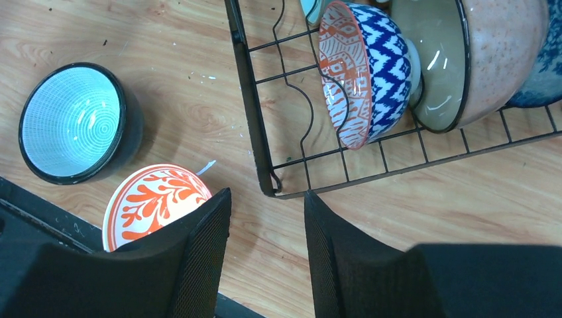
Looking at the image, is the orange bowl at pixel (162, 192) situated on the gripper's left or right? left
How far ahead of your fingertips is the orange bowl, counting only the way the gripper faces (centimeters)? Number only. 8.0
